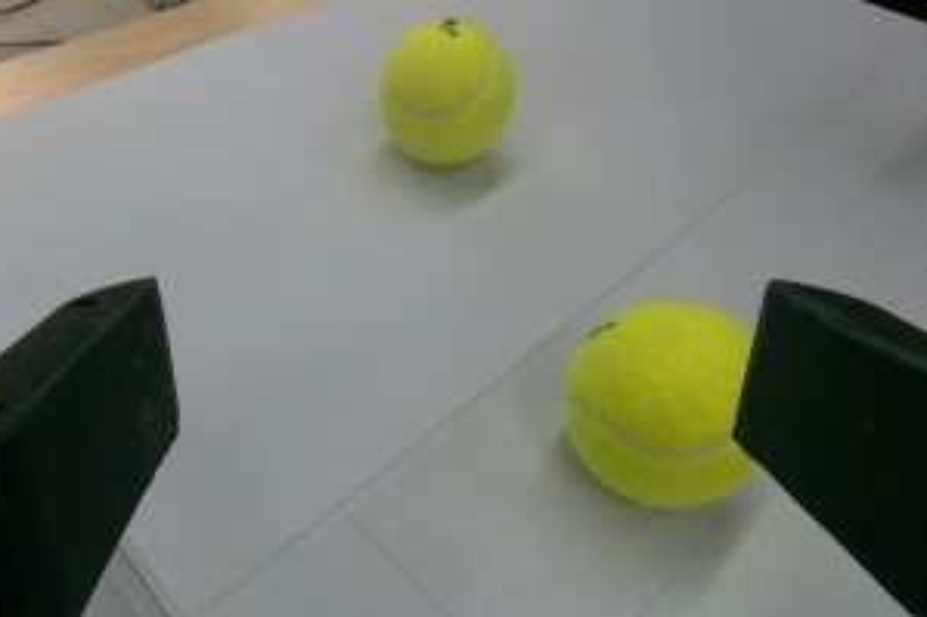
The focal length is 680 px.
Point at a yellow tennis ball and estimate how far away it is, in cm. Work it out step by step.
Pixel: (444, 82)
Opposite edges: (382, 93), (513, 93)
Span in the image = 513 − 382 = 131 px
Actual span ≈ 6.1 cm
Distance from the camera = focal length × actual span ÷ span in the image = 680 × 6.1 ÷ 131 = 31.7 cm
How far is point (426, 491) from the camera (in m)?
0.230
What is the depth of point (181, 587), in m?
0.204
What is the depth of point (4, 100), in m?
0.412
